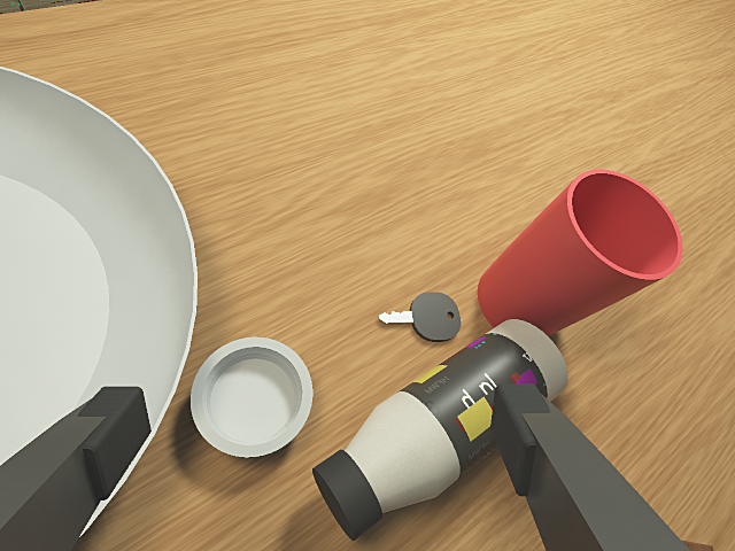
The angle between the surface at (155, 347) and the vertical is 54°.
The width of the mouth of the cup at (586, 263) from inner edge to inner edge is 0.050 meters.
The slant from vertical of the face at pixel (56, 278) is 90°.
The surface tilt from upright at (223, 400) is 90°.
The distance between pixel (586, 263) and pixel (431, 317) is 0.085 meters.
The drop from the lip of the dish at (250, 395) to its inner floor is 0.011 meters.
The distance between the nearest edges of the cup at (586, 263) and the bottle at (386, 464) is 0.008 meters.
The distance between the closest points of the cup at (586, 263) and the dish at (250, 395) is 0.106 meters.
